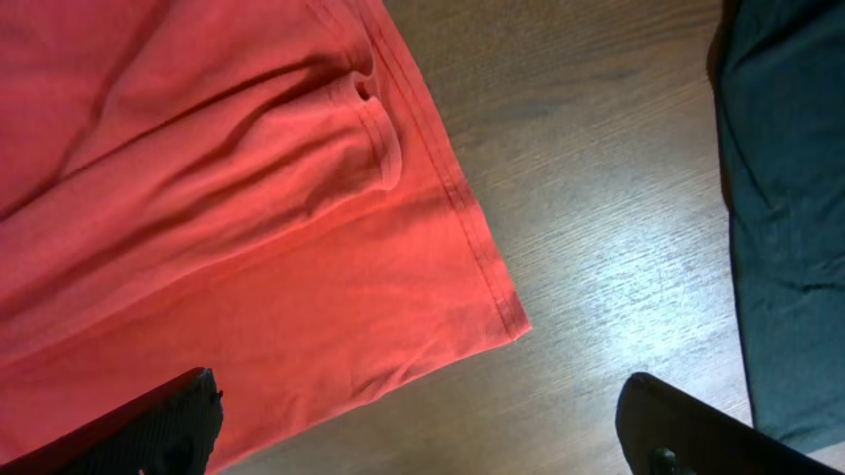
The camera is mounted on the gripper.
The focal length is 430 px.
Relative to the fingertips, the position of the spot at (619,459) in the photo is lower.
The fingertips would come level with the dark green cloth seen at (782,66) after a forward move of 19.9 cm.
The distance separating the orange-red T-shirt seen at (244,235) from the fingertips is 19.4 cm.
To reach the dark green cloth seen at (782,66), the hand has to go right.
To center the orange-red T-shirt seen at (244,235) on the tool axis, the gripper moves 10.5 cm left and 3.5 cm down.
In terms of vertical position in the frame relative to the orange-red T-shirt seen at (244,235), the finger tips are further down.
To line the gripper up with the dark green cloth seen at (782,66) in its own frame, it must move 5.8 cm up.
